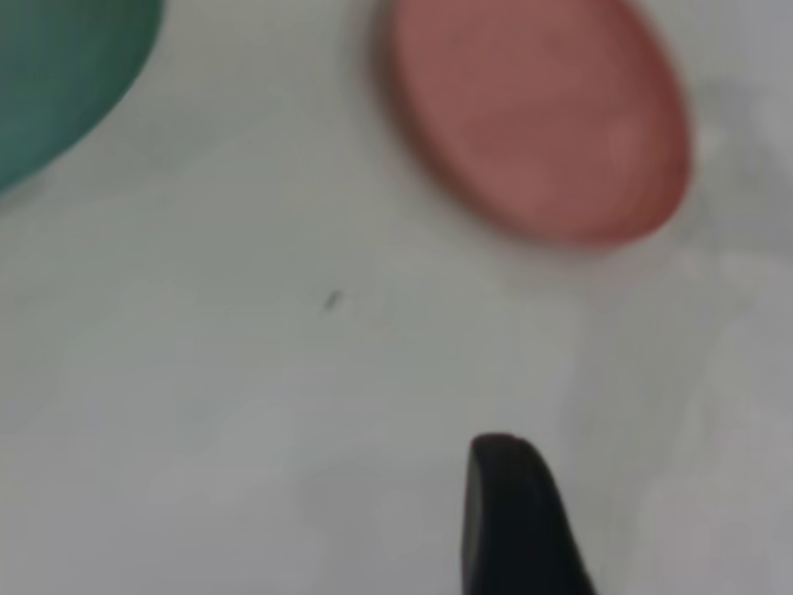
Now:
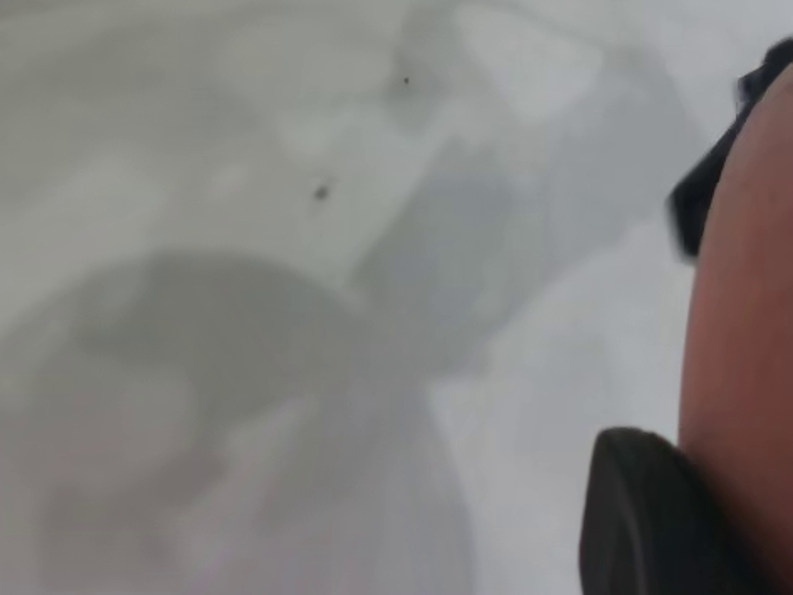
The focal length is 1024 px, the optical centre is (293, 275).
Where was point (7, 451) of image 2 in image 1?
[70, 580]
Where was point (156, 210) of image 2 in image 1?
[168, 418]
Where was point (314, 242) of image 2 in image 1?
[282, 434]
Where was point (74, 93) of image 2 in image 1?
[113, 347]
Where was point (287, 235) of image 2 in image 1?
[262, 430]
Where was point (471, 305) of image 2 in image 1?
[409, 475]
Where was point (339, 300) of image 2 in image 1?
[303, 474]
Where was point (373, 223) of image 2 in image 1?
[327, 419]
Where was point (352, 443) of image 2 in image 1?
[318, 577]
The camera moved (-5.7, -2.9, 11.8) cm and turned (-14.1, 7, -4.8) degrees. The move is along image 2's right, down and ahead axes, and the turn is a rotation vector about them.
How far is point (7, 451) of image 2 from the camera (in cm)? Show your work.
Same point in image 1: (70, 580)
Lens distortion: small
Without the rotation = (70, 580) rotated by (14.1, -7, 4.8) degrees = (-68, 301)
Parallax in y = 301 - 451 = -150 px
Pixels from centre = 301 - 275 = 26 px
Depth = (focal length · move down - pixels from centre · move ahead) / parallax = (1024 · (-2.9) - 26 · 11.8) / (-150) = (-2969.6 - 306.8) / (-150) = -3276.4 / (-150) = 21.8 cm
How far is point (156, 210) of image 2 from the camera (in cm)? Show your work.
Same point in image 1: (168, 418)
Lens distortion: small
Without the rotation = (168, 418) rotated by (14.1, -7, 4.8) degrees = (37, 148)
Parallax in x = 37 - 156 = -119 px
Pixels from centre = 37 - 293 = -256 px
Depth = (focal length · move right - pixels from centre · move ahead) / parallax = (1024 · (-5.7) - (-256) · 11.8) / (-119) = (-5836.8 - (-3020.8)) / (-119) = -2816 / (-119) = 23.7 cm
